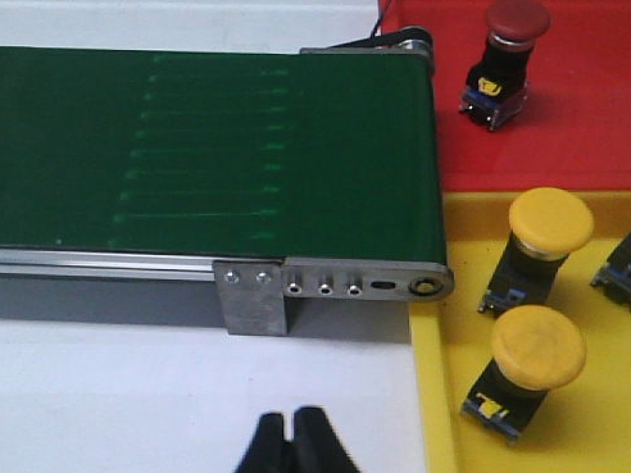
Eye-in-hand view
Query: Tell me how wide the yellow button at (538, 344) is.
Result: 3.7 cm
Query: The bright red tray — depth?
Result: 43.1 cm
